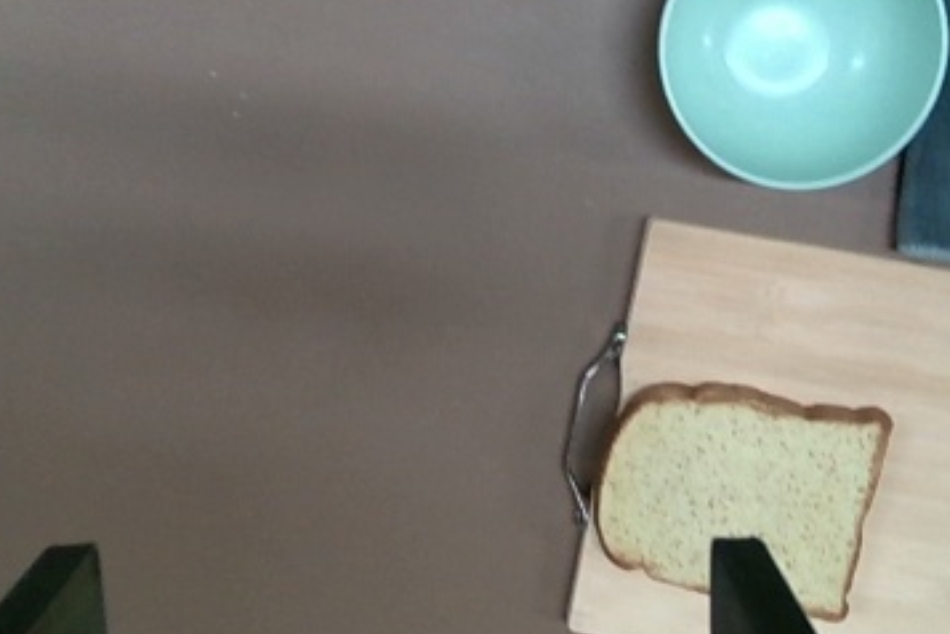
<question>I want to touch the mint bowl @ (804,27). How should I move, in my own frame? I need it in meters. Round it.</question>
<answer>0.18 metres right, 0.09 metres up, 0.36 metres forward</answer>
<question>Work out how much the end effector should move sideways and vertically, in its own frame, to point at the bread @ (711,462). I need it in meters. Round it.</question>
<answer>0.14 metres right, 0.13 metres down</answer>
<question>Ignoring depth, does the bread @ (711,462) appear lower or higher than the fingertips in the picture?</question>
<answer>higher</answer>
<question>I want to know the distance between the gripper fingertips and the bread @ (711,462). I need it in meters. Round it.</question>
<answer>0.40 metres</answer>
